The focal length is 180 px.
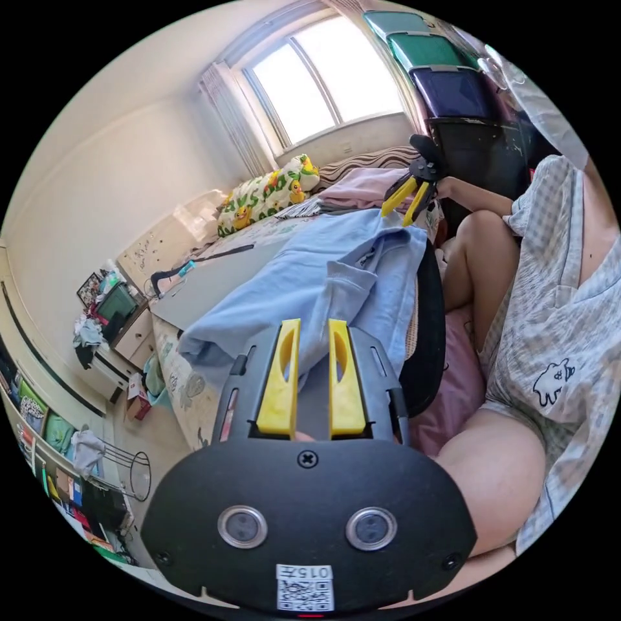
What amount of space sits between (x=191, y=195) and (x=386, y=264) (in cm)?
256.4

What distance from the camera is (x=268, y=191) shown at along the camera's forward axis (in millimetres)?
1272

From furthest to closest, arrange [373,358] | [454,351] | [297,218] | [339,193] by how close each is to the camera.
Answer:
[297,218]
[339,193]
[454,351]
[373,358]

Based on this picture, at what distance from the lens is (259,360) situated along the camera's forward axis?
87 millimetres

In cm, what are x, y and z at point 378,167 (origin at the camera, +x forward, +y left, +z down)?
(100.1, -47.8, -107.5)

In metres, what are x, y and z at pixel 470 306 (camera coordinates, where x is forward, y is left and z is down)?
(0.423, -0.479, -0.029)

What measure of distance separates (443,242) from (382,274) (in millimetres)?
832

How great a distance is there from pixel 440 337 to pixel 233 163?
2867mm

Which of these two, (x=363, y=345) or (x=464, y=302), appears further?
(x=464, y=302)

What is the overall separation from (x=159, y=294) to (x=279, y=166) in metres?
1.82

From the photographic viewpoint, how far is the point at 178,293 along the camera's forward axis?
0.83 m

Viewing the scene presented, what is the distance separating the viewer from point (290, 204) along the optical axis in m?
1.22

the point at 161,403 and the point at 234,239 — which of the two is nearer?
the point at 161,403

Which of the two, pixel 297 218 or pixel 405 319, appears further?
pixel 297 218

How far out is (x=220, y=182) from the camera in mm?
1875

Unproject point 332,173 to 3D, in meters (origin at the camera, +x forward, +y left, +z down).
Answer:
(1.235, -0.171, -1.189)

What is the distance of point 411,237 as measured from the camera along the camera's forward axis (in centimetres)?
33.6

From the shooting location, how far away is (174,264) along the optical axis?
1617mm

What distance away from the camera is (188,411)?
240mm

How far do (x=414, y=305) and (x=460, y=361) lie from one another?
0.31 meters

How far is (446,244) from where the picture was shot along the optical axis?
73.7cm

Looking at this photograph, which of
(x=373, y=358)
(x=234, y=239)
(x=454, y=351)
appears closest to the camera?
(x=373, y=358)

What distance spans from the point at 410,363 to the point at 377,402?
0.15 m
